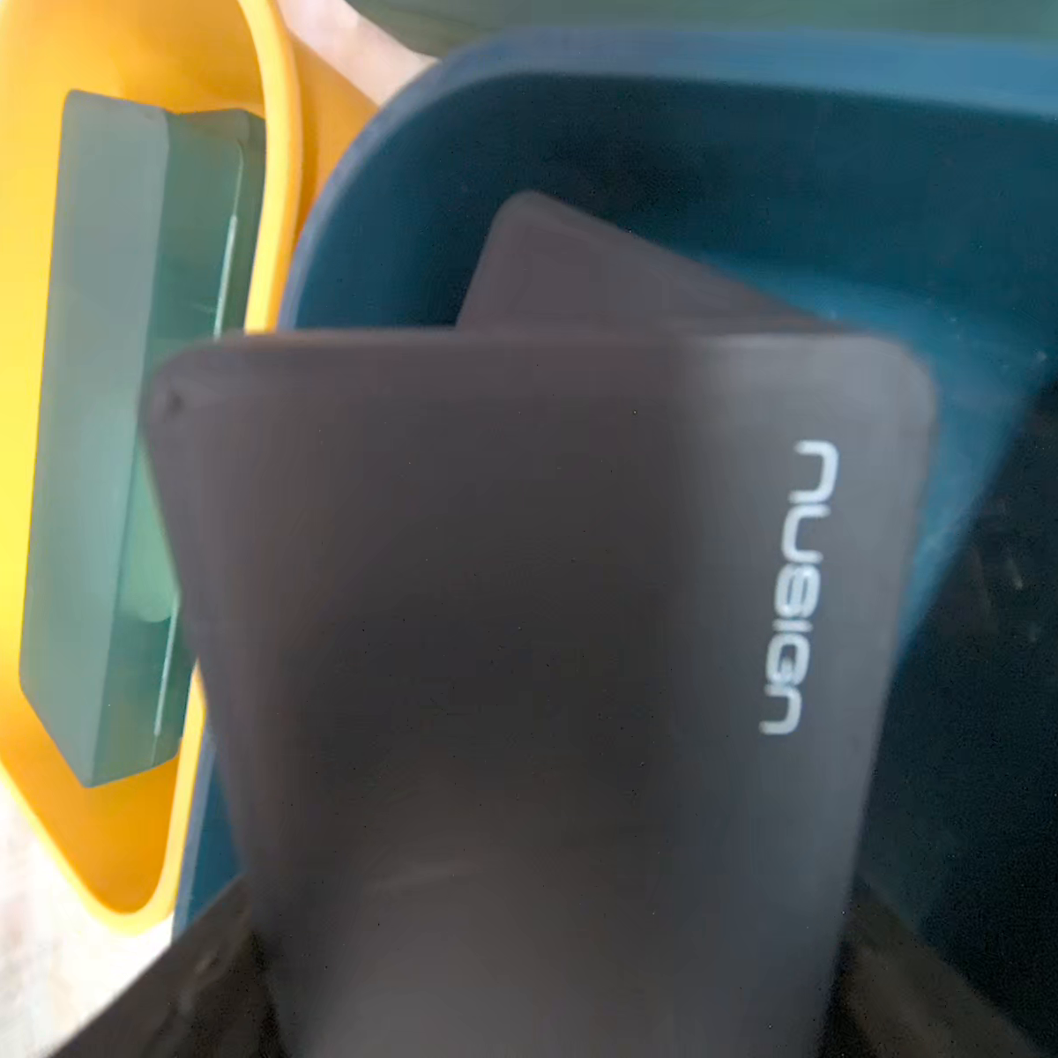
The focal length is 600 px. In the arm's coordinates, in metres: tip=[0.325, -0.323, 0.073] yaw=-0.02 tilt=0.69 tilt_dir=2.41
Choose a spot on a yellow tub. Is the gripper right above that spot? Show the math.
Yellow tub: pixel (182, 56)
Going straight down, the gripper lands at: (668, 734)
Offset right in the image ≈ -0.144 m
Offset up in the image ≈ 0.180 m
Image right, in the arm's axes = (cos(yaw), sin(yaw)) = (cos(-0.02), sin(-0.02)) = (1.000, -0.020)
Image up, in the arm's axes = (-sin(yaw), cos(yaw)) = (0.020, 1.000)
Move = offset right × image right + offset up × image up = -0.144 × (1.000, -0.020) + 0.180 × (0.020, 1.000) = (-0.140, 0.183) m
New position = tip + move = (0.325, -0.323) + (-0.140, 0.183) = (0.185, -0.140) m
Distance to move = √((-0.140)² + 0.183²) = 0.230 m
Lined up (within 0.02 m)? 0.230 ≥ 0.02, so no
